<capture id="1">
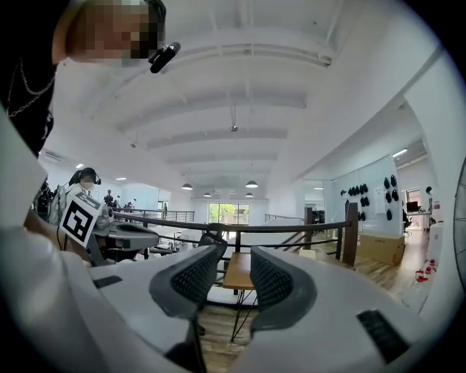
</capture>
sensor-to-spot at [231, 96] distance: 214 cm
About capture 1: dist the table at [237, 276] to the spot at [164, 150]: 497 cm
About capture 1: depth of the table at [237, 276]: 65 cm
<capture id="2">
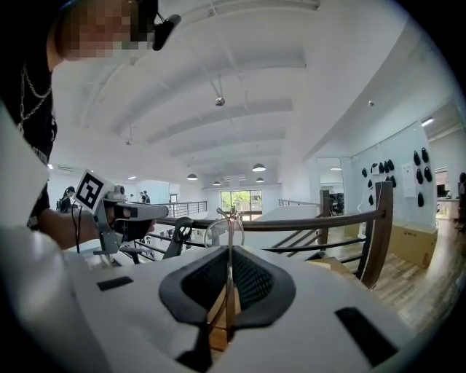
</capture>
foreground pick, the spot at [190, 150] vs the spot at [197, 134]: The spot at [197, 134]
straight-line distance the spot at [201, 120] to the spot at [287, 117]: 269 cm
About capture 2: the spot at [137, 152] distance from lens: 375 cm
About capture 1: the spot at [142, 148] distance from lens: 394 cm
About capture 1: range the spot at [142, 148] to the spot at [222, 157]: 353 cm
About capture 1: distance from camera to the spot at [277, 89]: 188 cm
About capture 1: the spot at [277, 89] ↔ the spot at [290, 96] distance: 38 cm
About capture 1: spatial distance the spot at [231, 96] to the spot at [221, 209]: 478 cm
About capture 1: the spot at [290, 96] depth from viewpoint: 199 cm
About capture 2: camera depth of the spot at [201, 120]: 303 cm
